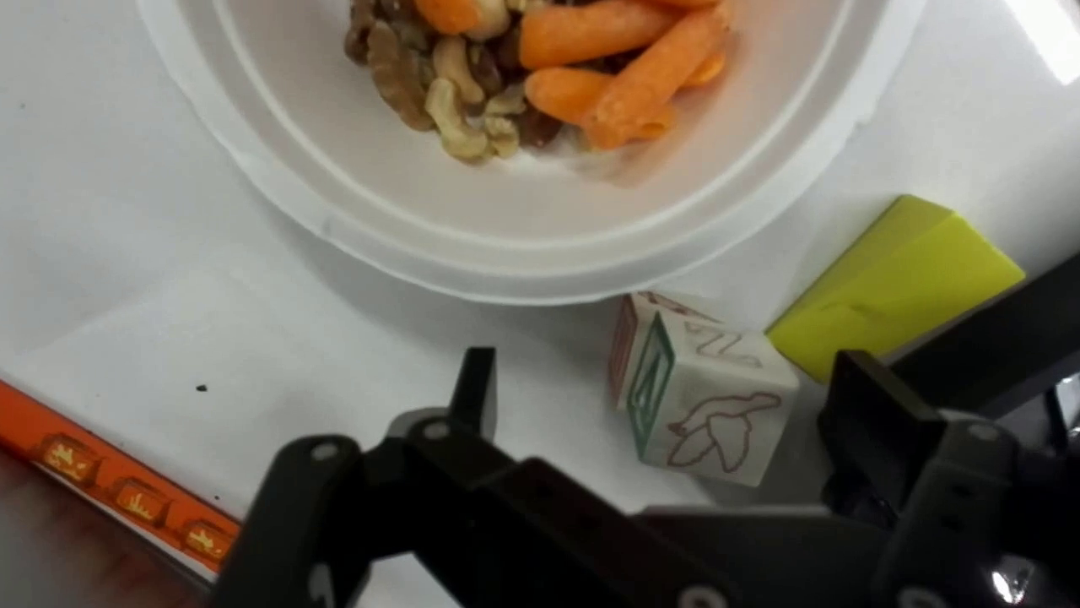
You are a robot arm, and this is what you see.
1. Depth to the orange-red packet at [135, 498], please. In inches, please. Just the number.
8.6
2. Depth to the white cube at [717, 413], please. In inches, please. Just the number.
5.6
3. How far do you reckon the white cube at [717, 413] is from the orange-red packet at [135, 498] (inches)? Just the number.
8.0
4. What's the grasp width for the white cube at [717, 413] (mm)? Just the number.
46
